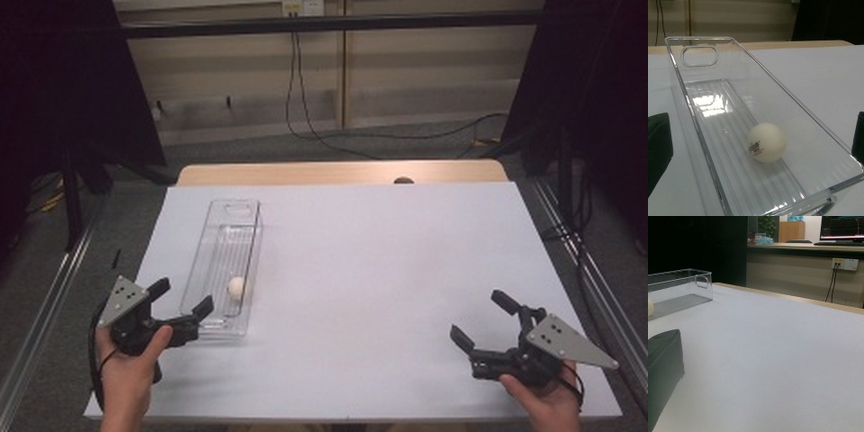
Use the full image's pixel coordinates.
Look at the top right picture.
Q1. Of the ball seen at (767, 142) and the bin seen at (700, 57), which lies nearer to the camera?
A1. The ball is nearer.

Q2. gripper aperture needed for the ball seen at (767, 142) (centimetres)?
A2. The ball seen at (767, 142): about 3.6 cm.

